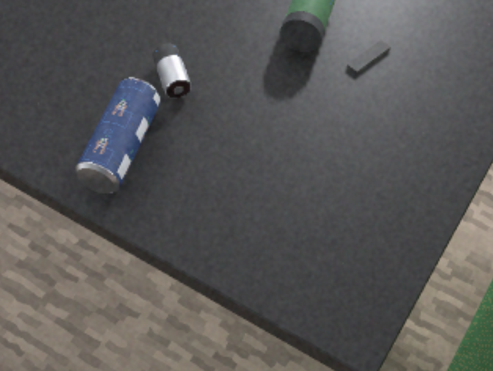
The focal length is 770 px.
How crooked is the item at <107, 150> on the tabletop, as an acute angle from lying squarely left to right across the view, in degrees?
73°

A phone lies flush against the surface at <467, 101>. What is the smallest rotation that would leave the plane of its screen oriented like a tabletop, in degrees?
0°

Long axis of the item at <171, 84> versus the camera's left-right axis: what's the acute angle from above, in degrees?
72°

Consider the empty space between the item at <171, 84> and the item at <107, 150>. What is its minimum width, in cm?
1.7 cm

